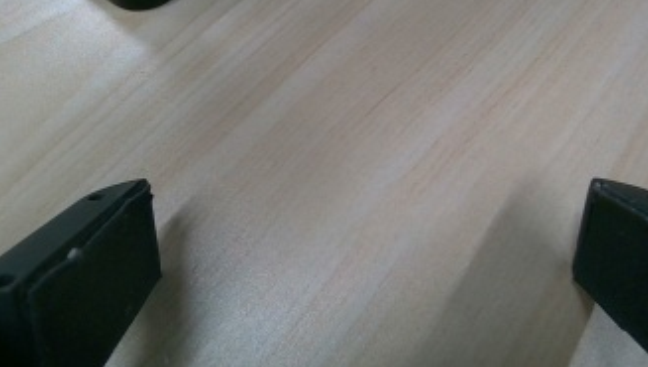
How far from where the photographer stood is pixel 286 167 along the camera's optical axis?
0.364 feet

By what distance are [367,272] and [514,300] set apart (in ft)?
0.111

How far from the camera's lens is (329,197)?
0.354 ft

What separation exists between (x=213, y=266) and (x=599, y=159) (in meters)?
0.102

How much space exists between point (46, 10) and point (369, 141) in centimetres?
10.8

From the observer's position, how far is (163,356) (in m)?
0.093

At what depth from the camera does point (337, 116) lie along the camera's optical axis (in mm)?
117

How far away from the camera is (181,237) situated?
0.103 m

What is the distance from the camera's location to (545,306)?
0.323 ft

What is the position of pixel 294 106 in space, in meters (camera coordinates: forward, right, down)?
(0.118, -0.008, -0.021)

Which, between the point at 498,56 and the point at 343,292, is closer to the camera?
the point at 343,292

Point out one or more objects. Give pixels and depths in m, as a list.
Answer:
- pale wood-grain tabletop (417, 76): 0.123 m

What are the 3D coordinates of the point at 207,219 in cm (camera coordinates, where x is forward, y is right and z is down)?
(10.5, -2.8, 0.9)

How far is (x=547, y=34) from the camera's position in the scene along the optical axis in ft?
0.424

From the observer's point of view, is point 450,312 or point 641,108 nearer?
point 450,312

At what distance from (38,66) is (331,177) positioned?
9.1cm

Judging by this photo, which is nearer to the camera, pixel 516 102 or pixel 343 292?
pixel 343 292

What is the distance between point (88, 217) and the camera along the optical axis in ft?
0.225
